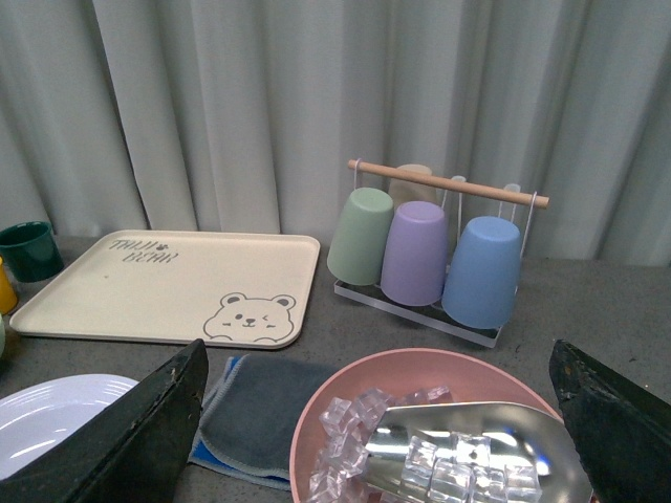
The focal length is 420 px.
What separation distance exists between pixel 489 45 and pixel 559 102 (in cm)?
13.7

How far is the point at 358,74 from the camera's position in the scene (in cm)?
56.9

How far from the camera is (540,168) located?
0.65 meters

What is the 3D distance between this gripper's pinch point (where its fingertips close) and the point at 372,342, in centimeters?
42.9

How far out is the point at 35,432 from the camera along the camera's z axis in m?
0.39

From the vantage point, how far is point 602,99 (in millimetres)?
579

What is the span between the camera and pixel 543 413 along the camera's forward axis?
286 millimetres

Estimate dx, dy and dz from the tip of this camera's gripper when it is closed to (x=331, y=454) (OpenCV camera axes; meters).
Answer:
(-0.011, 0.122, 0.204)

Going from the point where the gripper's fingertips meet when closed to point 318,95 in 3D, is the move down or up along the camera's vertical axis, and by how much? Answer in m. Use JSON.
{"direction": "up", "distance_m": 0.250}

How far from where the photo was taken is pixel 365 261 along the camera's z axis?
510 millimetres

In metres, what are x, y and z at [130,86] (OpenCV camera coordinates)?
(-0.291, -0.241, 0.587)

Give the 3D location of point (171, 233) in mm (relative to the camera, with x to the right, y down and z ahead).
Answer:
(-291, -41, 738)

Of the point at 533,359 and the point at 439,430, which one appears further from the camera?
the point at 533,359

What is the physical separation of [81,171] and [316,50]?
0.43m

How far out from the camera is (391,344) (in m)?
0.52

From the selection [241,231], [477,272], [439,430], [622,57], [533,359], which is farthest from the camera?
[241,231]

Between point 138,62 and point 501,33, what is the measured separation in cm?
50.0

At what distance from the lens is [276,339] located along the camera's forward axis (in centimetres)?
51.7

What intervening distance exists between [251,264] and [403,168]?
0.28 metres

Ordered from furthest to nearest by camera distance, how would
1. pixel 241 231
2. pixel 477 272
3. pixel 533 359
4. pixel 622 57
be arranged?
pixel 241 231 > pixel 622 57 > pixel 533 359 > pixel 477 272

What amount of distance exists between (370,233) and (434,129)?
22.6 centimetres

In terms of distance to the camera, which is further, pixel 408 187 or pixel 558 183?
pixel 558 183

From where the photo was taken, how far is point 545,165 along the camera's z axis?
0.66 metres

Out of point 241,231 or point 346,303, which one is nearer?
point 346,303

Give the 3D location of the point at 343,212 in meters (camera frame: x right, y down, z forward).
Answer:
(0.009, -0.054, 0.514)

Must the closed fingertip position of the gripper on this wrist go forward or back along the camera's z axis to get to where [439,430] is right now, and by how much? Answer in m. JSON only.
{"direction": "forward", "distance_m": 0.201}

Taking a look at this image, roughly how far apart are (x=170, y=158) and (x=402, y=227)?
0.41 metres
